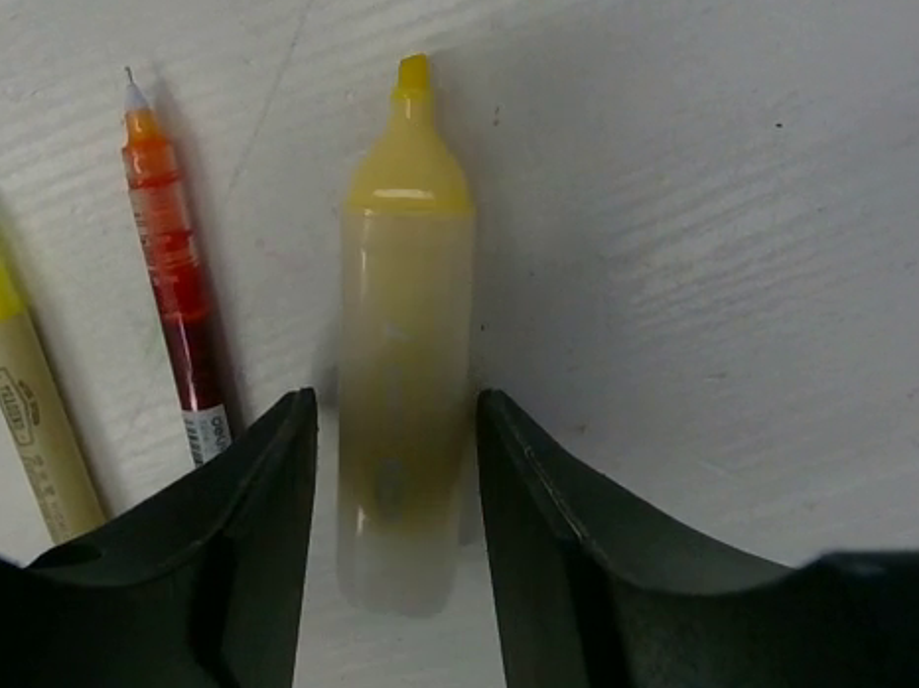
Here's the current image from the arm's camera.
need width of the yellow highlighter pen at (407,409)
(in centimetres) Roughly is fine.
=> Roughly 2 centimetres.
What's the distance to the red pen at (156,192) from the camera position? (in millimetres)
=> Roughly 142 millimetres.
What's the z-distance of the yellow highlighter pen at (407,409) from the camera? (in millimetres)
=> Roughly 139 millimetres.
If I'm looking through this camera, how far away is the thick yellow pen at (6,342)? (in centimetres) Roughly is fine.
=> Roughly 15 centimetres.
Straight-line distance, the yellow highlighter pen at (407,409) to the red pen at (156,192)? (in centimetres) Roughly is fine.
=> Roughly 6 centimetres.
